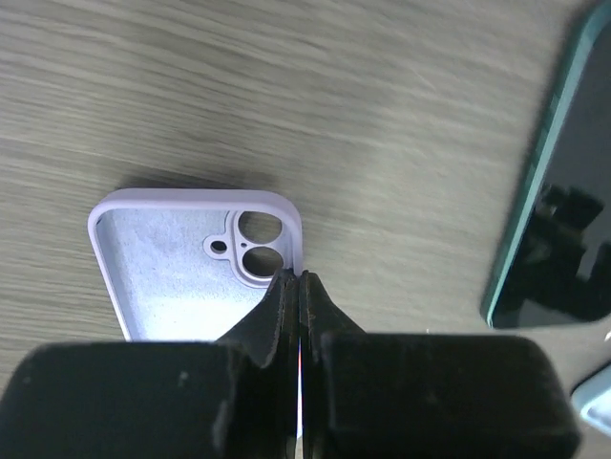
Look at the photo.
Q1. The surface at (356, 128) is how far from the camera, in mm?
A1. ~137 mm.

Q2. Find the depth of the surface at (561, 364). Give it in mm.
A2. ~223 mm.

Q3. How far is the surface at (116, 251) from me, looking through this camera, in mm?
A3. ~145 mm.

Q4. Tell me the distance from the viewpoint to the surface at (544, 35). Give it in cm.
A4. ~12.8 cm.

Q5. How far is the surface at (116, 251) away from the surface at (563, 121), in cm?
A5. ~17.4 cm.

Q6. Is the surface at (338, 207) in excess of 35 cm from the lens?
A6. No.

